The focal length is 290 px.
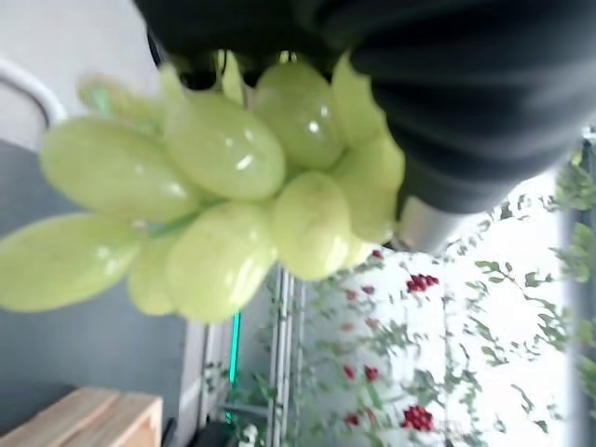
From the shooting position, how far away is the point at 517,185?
0.061 m

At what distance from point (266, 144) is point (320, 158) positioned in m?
0.021

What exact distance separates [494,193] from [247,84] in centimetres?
9.2

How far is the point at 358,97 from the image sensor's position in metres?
0.090

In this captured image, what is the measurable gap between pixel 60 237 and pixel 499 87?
11.1cm

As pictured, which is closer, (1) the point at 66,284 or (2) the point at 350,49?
(2) the point at 350,49

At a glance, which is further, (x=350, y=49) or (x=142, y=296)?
(x=142, y=296)

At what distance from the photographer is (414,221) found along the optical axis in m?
0.082

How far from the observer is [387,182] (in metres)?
0.093

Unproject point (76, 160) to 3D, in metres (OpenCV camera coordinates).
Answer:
(-0.061, -0.021, 0.079)

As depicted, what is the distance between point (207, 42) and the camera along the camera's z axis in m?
0.077

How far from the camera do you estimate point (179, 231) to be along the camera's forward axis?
0.095 m

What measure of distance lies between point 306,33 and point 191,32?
0.096ft

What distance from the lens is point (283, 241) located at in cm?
9.6

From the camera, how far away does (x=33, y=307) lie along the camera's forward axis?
85 mm

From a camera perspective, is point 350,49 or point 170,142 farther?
point 170,142

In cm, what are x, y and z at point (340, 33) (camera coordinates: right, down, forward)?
(0.7, -4.0, 5.7)

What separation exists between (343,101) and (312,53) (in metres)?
0.016

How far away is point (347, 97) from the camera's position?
9.2 centimetres

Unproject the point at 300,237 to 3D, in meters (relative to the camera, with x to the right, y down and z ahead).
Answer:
(-0.001, 0.000, 0.092)

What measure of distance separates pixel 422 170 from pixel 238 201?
0.181 feet
